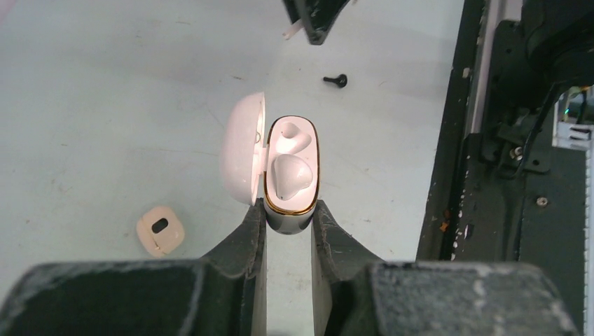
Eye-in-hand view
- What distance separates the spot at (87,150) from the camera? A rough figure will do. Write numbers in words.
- forty centimetres
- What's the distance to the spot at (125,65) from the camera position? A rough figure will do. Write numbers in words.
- forty-four centimetres
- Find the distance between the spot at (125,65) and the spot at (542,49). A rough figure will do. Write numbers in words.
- fifty centimetres
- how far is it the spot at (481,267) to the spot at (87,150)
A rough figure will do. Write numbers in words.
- forty-seven centimetres
